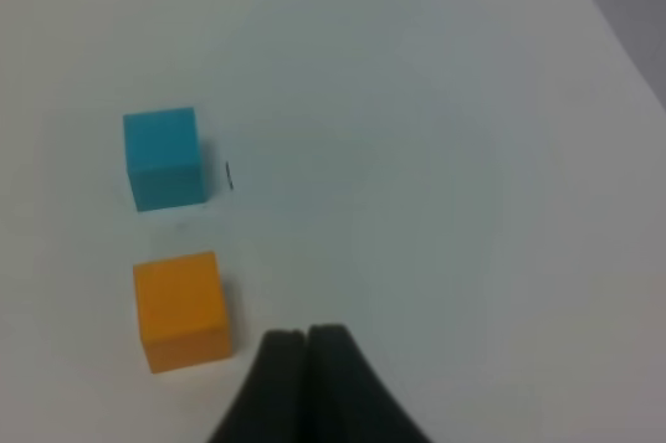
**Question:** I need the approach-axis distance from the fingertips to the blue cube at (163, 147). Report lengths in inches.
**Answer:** 11.2 inches.

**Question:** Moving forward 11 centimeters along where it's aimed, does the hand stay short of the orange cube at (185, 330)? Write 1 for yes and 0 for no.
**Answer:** 1

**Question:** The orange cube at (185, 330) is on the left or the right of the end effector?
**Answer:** Left.

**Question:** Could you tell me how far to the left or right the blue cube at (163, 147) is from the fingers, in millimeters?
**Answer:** Left by 62 millimeters.

